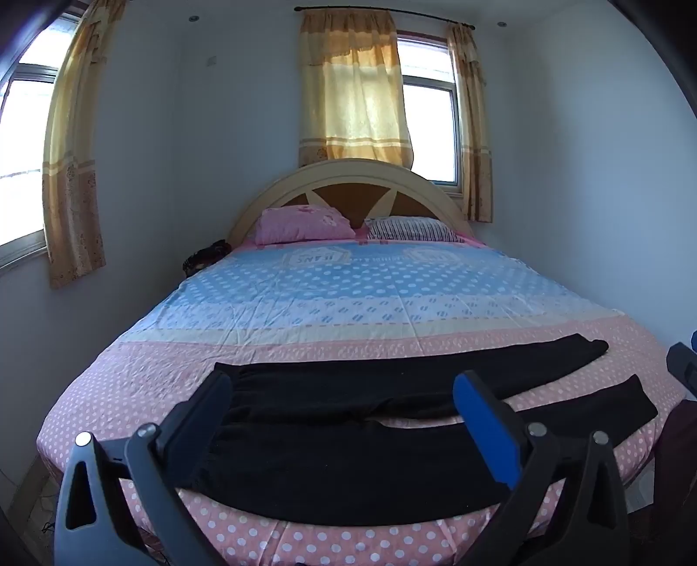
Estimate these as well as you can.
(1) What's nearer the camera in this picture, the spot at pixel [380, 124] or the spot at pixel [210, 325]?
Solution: the spot at pixel [210, 325]
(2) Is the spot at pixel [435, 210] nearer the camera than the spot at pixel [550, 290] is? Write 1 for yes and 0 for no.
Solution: 0
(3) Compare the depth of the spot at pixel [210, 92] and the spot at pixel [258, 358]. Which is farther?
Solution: the spot at pixel [210, 92]
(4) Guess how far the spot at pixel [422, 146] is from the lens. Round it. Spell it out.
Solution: one hundred eighty-six centimetres
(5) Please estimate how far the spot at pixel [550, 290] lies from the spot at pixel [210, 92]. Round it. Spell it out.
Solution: two hundred sixty-four centimetres
